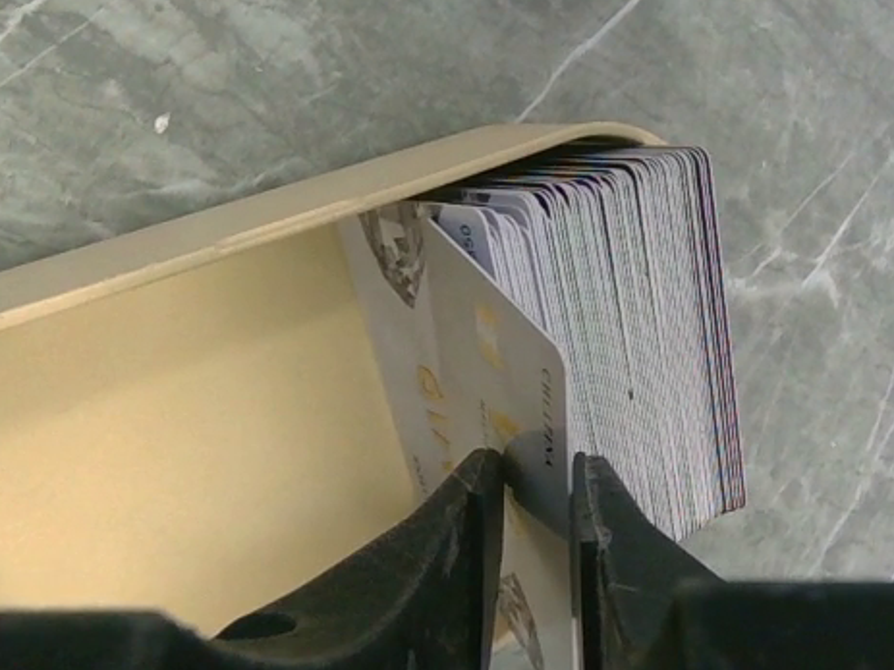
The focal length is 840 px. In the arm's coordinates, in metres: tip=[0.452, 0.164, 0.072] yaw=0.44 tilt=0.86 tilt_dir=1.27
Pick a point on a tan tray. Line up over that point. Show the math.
Tan tray: at (85, 431)
Where the gripper would land: (426, 411)
Error right in the image ≈ -0.061 m
Error up in the image ≈ 0.004 m
Image right, in the arm's axes = (cos(yaw), sin(yaw)) = (cos(0.44), sin(0.44)) = (0.905, 0.426)
Image up, in the arm's axes = (-sin(yaw), cos(yaw)) = (-0.426, 0.905)
Move = error right × image right + error up × image up = -0.061 × (0.905, 0.426) + 0.004 × (-0.426, 0.905) = (-0.057, -0.022) m
Goal = tip + move = (0.452, 0.164) + (-0.057, -0.022) = (0.395, 0.142) m
Distance to move = √((-0.057)² + (-0.022)²) = 0.061 m
Lined up to begin with (within 0.02 m)? 0.061 ≥ 0.02, so no
